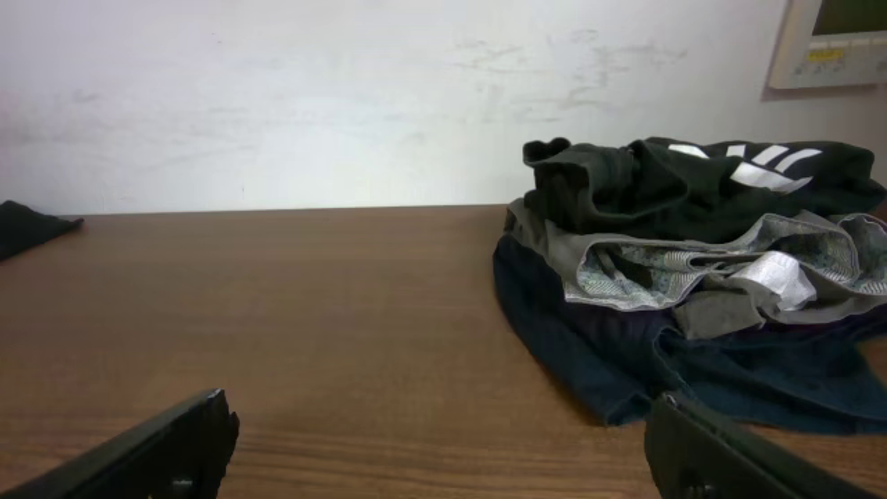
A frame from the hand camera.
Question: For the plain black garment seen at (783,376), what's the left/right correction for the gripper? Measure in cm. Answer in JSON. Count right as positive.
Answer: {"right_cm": 22.8}

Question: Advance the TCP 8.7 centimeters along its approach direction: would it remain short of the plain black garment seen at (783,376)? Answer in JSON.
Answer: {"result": true}

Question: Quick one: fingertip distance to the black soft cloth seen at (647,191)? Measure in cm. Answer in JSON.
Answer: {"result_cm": 25.7}

